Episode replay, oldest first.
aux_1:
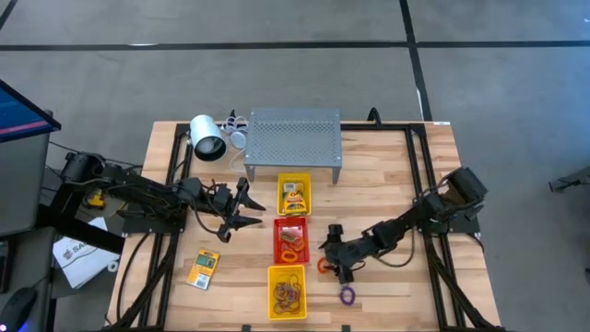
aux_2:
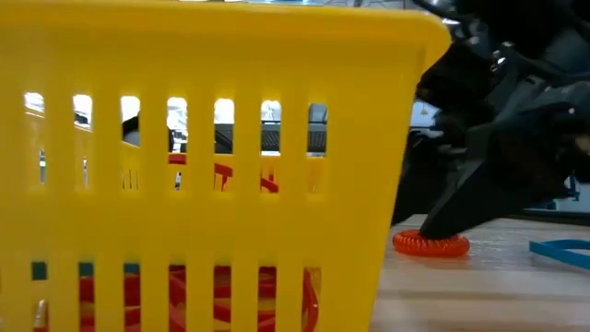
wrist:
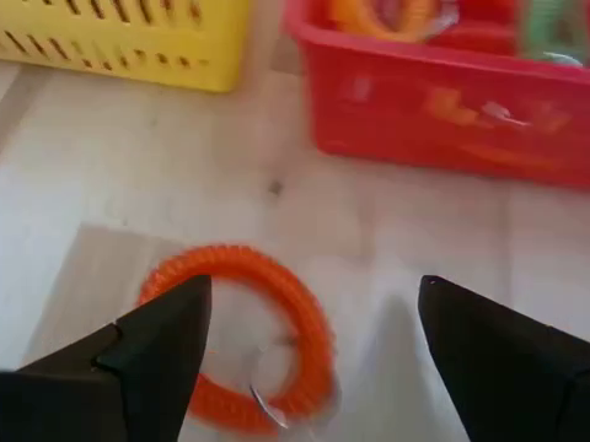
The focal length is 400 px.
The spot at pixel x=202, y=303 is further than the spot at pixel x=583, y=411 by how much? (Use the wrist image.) 3.7 cm.
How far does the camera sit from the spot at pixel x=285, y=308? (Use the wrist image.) 11.4 cm.
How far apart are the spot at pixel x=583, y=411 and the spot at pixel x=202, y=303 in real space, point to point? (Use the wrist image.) 7.3 cm.
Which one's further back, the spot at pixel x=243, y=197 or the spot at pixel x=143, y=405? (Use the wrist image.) The spot at pixel x=243, y=197.
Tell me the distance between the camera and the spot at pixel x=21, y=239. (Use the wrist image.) 11.6 cm.
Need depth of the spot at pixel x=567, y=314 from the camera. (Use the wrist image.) 12.4 cm.
